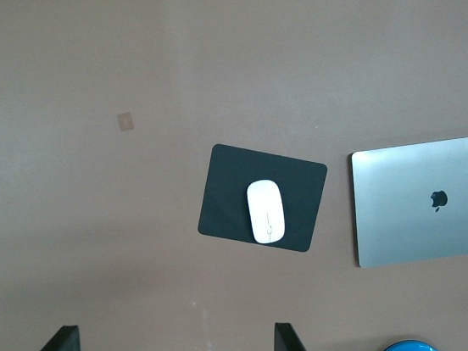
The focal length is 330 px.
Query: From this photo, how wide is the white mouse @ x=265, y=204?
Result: 2 in.
